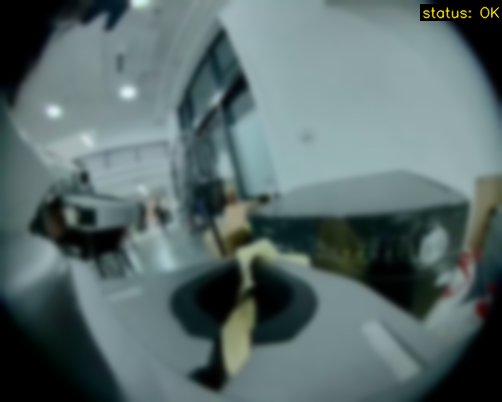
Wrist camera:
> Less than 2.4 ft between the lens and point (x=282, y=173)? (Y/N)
N
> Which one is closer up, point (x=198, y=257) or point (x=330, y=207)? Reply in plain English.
Point (x=330, y=207) is the nearer one.
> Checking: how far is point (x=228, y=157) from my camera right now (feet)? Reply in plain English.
Close to 6.9 ft.
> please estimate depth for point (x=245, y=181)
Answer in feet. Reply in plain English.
It's 6.4 ft away.
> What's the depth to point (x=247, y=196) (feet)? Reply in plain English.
Close to 6.7 ft.
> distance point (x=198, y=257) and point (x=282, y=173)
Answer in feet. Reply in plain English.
Close to 6.0 ft.
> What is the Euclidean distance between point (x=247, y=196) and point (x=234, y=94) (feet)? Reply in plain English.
That's roughly 5.8 ft.
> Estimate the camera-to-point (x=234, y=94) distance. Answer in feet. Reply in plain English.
Depth: 5.3 ft.
